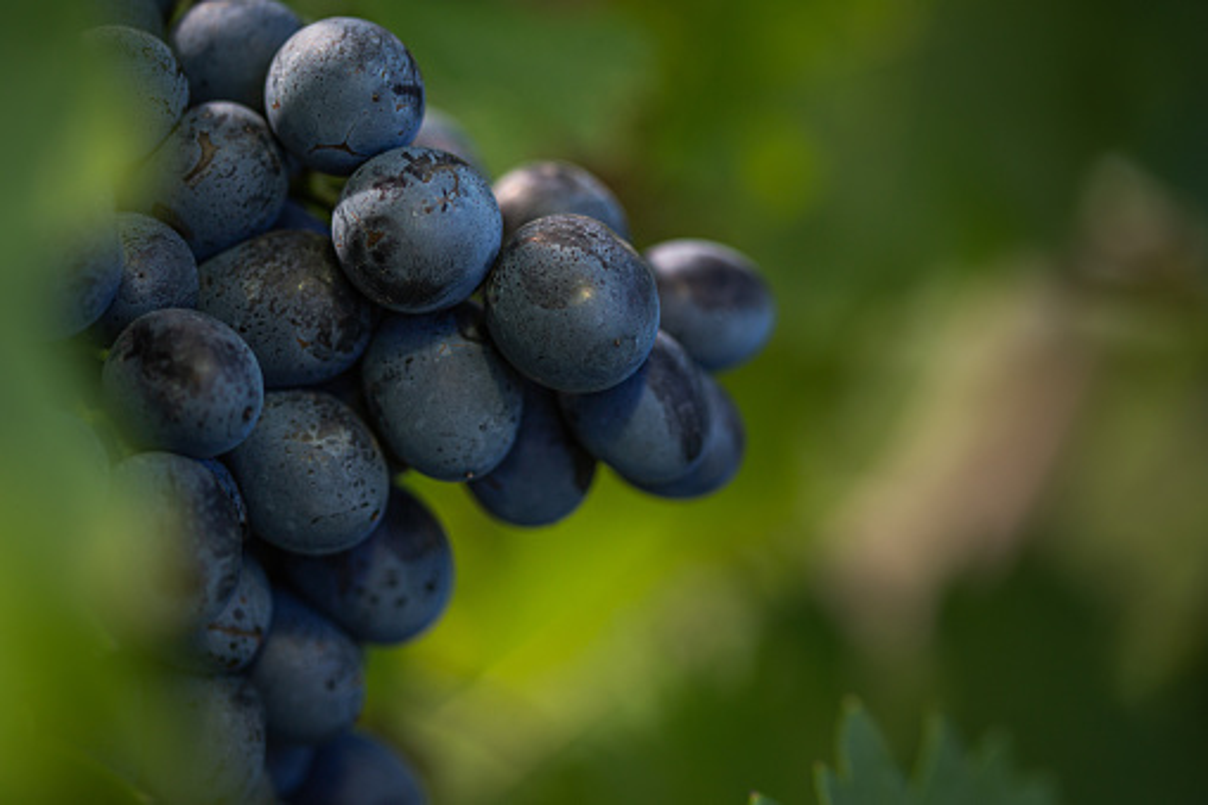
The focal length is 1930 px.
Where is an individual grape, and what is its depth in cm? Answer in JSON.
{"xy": [181, 540], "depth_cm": 16.6}
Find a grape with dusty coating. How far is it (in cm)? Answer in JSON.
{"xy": [573, 305], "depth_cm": 17.7}
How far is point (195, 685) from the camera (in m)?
0.183
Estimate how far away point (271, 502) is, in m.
0.180
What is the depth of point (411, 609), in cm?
19.7
